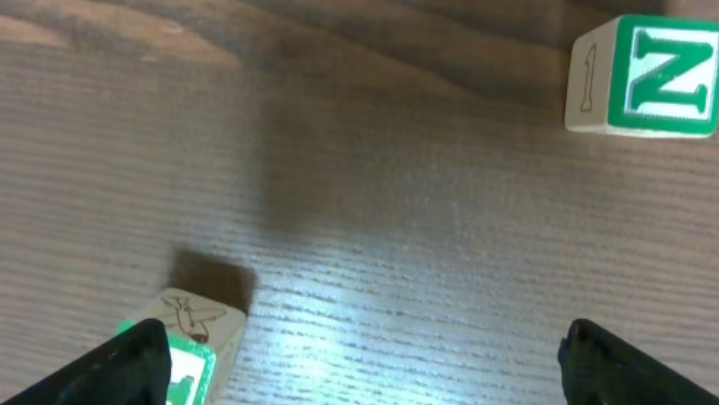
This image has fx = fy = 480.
Given the gripper's current pointing direction, how far ahead of the fingertips is the cube @ (648, 63)? I'd say 52 millimetres.
Left or right: where is the cube @ (648, 63) relative to the jaws? Confirmed: right.
